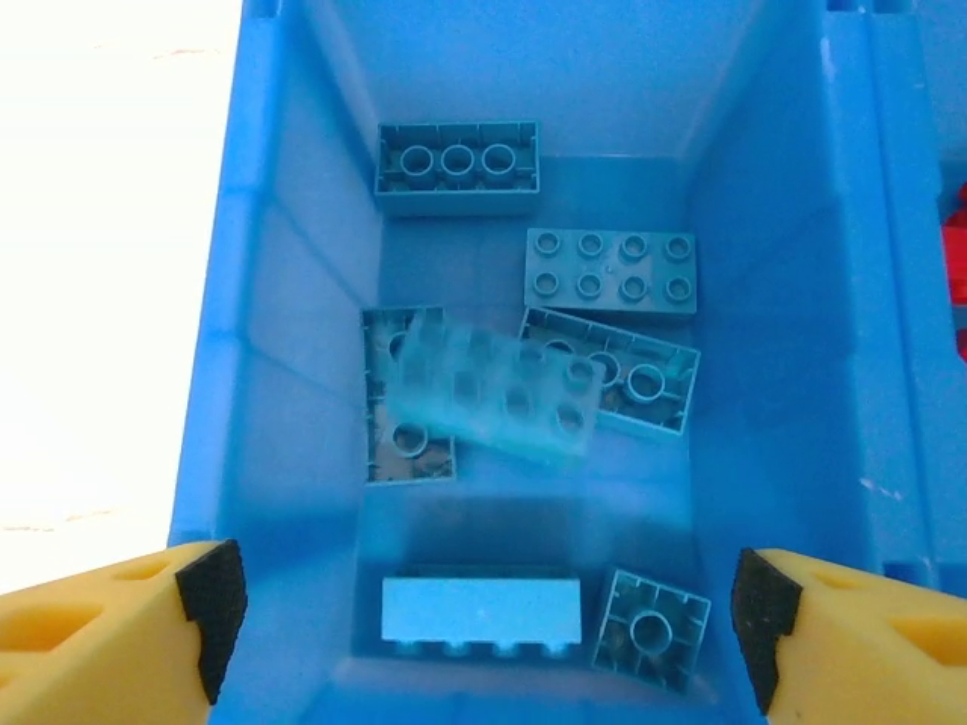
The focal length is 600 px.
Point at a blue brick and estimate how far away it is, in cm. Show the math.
Location: (653, 623)
Opposite edges: (603, 617), (700, 647)
Size in pixels = √((700 − 603)² + (647 − 617)²) = 102 px
True size ≈ 3.1 cm
Depth = focal length × true size ÷ size in pixels = 600 × 3.1 ÷ 102 = 18.2 cm
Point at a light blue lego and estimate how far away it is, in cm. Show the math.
Location: (438, 169)
Opposite edges: (376, 168), (538, 168)
Size in pixels = 538 − 376 = 162 px
True size ≈ 6.3 cm
Depth = focal length × true size ÷ size in pixels = 600 × 6.3 ÷ 162 = 23.3 cm
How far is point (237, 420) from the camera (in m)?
0.129
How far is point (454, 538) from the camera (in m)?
0.223
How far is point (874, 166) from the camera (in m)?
0.130
